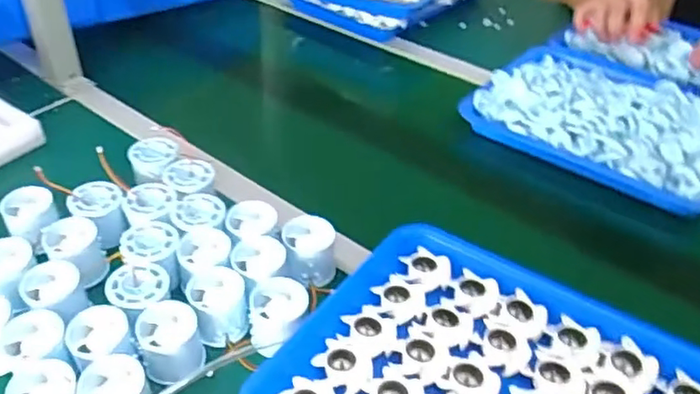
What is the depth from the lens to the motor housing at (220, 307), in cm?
57.8
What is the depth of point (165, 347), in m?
0.521
